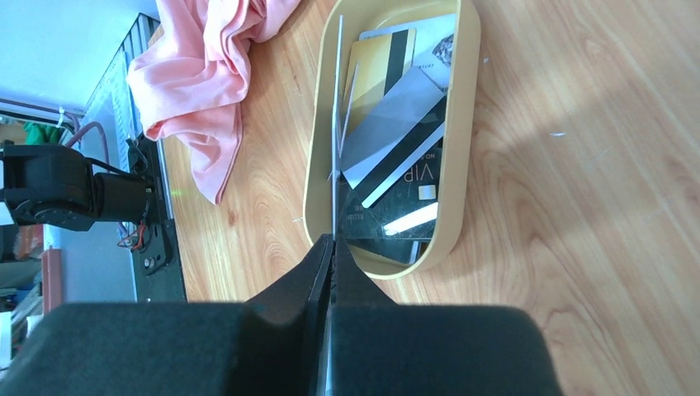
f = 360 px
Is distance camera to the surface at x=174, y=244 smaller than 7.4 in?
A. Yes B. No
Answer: B.
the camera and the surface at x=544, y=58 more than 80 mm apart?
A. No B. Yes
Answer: B.
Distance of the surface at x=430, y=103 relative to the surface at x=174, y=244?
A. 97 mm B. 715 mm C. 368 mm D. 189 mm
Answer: C.
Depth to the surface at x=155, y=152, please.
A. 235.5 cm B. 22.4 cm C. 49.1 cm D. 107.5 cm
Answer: C.
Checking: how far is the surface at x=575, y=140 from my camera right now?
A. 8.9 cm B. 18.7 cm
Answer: B.
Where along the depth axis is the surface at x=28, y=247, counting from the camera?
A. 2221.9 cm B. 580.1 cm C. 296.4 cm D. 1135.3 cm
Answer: C.
